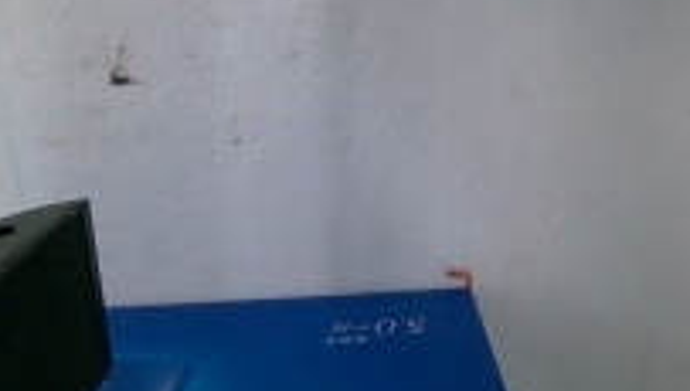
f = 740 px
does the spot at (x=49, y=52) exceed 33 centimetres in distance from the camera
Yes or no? no
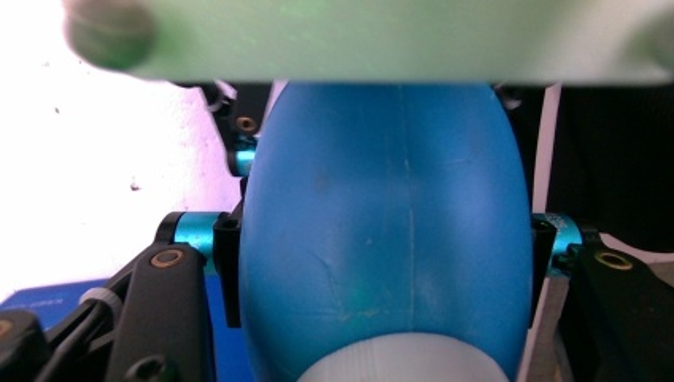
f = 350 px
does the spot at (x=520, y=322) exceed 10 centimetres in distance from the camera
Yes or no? no
